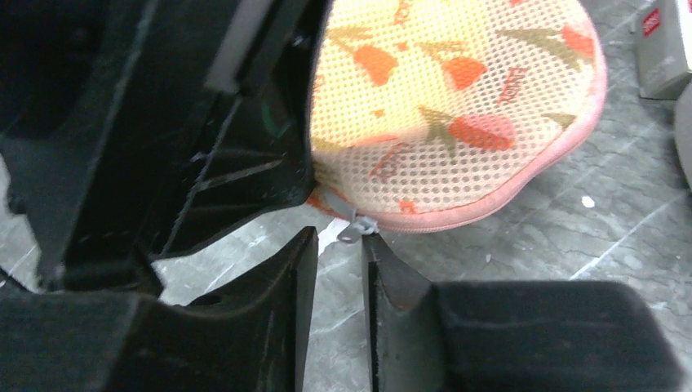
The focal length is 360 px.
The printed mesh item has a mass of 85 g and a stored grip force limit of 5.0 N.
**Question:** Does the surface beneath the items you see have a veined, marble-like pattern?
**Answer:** Yes, it does.

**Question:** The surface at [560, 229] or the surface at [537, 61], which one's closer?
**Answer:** The surface at [537, 61].

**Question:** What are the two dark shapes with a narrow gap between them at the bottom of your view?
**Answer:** They are the fingers of your gripper.

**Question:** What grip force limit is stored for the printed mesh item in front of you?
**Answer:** 5.0 N

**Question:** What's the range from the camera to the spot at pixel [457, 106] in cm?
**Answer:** 15.1 cm.

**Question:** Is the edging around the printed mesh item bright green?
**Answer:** No, the edging is pink.

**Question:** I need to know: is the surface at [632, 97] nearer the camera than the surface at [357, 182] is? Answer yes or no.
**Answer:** No.

